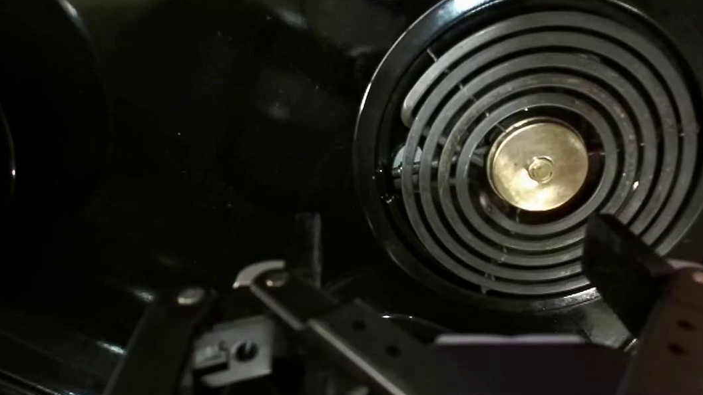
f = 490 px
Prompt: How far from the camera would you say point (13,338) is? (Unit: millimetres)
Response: 413

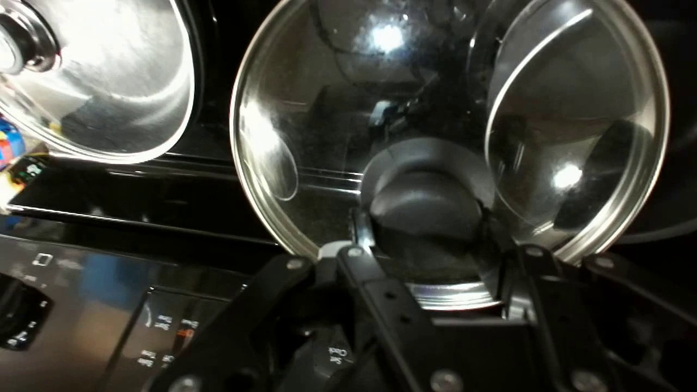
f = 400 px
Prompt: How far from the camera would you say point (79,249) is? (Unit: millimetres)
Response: 389

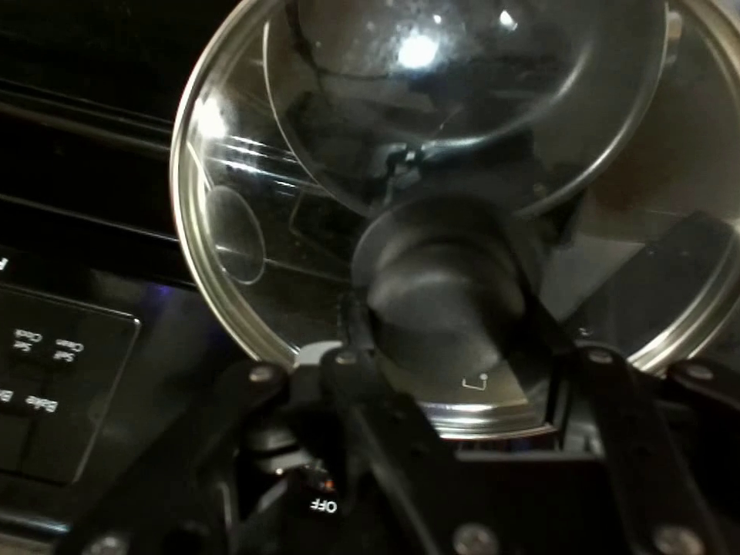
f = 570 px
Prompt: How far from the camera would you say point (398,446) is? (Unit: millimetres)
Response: 90

